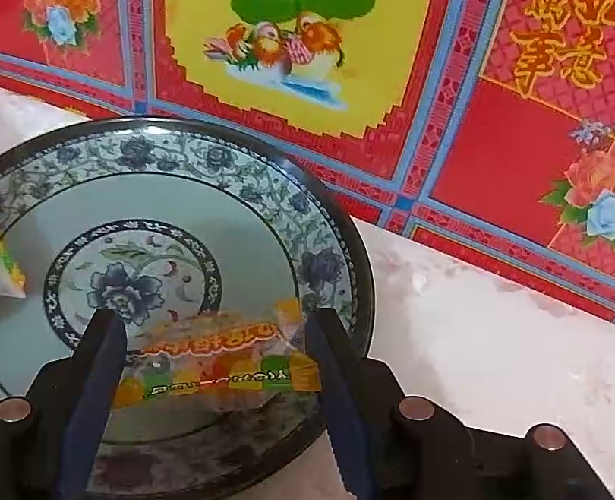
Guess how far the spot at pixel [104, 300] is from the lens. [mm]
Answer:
Estimated at 158 mm.
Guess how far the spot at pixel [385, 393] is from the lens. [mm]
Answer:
Estimated at 91 mm.
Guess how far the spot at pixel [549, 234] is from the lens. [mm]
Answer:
Estimated at 196 mm.
